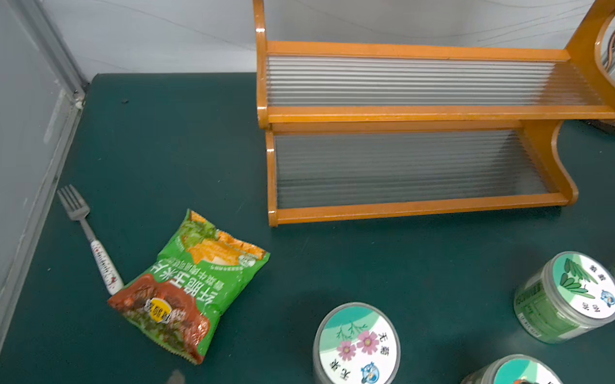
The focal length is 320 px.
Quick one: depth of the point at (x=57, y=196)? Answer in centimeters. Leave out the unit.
50.9
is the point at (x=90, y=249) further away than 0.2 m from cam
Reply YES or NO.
YES
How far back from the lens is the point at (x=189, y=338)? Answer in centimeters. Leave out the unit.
35.9
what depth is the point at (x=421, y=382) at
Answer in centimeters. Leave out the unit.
35.2
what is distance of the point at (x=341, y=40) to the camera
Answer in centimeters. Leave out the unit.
67.8
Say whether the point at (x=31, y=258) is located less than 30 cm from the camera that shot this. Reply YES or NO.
NO
